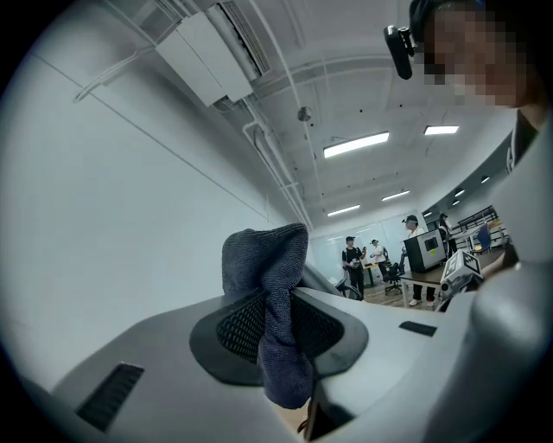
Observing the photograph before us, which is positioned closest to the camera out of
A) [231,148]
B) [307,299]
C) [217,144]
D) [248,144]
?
[307,299]

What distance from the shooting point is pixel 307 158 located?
3.100 meters

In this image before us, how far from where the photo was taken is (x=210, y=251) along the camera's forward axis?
95.7cm

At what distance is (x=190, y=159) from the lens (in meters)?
0.967

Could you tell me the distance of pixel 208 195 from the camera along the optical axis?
43.65 inches

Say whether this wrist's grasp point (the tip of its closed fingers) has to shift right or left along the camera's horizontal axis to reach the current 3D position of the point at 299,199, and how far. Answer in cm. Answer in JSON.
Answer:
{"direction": "right", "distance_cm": 55.7}

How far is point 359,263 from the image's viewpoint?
9.041ft

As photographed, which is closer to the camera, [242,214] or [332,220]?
[242,214]

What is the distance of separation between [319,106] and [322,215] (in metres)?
4.093

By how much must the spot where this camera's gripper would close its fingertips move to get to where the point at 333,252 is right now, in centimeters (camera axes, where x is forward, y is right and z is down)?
(478.6, 234.0, 114.6)

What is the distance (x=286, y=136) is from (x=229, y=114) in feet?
4.242

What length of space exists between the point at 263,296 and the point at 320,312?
0.042 meters

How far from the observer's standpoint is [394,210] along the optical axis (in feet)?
13.484

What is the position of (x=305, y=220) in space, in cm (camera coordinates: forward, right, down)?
(442.7, 103.8, -7.5)

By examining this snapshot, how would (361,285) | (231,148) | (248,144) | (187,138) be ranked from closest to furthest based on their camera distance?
(187,138) → (231,148) → (248,144) → (361,285)

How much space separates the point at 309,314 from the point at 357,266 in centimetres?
341.3

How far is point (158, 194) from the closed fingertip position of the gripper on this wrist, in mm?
949

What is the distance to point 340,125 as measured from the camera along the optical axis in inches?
83.95

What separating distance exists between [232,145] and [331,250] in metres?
4.903

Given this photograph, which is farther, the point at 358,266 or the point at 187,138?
the point at 358,266

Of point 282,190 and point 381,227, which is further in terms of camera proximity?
point 381,227

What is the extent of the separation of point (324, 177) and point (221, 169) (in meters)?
3.355

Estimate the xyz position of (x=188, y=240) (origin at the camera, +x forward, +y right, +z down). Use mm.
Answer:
(800, -598, 123)

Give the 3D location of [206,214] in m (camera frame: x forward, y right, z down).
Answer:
(1.033, -0.582, -0.070)

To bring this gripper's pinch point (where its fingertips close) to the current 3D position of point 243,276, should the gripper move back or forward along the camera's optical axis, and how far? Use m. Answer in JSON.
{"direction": "back", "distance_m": 0.019}

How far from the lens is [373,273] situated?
12.925 ft

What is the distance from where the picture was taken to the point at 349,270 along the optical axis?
285.5 centimetres
